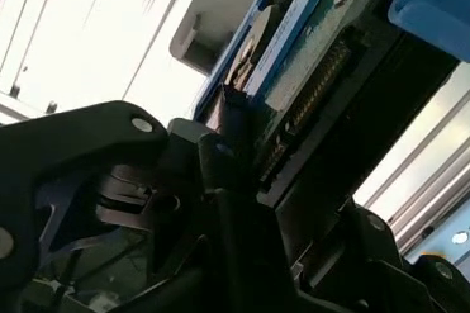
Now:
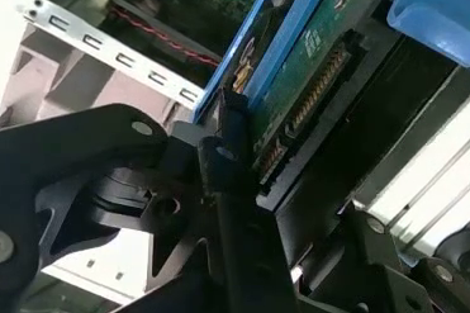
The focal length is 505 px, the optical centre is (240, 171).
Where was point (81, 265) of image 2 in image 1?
hidden
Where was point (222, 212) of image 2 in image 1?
on the gripper
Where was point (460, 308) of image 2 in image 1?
on the gripper
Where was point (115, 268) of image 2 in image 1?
hidden
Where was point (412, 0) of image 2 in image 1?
moved
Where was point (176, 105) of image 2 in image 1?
hidden
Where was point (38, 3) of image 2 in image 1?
out of view
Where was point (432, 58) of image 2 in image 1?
on the gripper
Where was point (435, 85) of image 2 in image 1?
on the gripper
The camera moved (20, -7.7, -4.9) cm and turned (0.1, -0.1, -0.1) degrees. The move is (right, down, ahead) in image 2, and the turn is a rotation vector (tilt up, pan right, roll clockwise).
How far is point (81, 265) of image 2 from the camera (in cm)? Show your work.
Same point in image 1: hidden, so can't triangulate
Depth by eye ≈ 64.3 cm
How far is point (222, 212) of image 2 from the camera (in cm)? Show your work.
Same point in image 1: it moves with the camera, so can't triangulate
Depth by eye ≈ 9.2 cm
